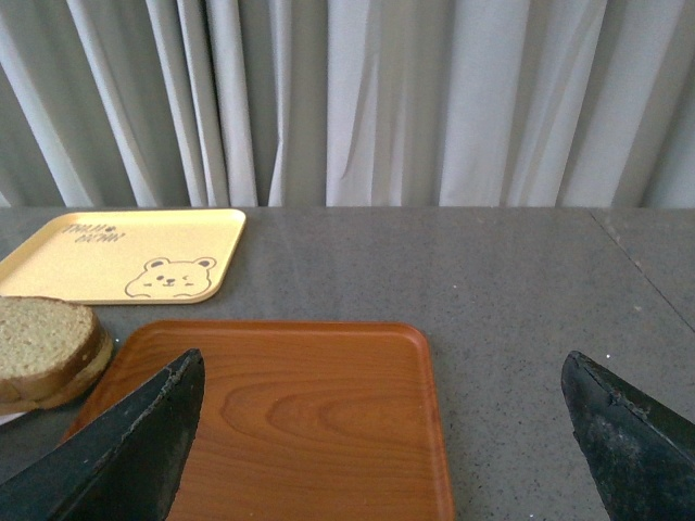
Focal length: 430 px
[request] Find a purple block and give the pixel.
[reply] Purple block not visible
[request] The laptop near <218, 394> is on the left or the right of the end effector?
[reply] Not in this picture
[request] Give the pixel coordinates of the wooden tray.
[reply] <305, 403>
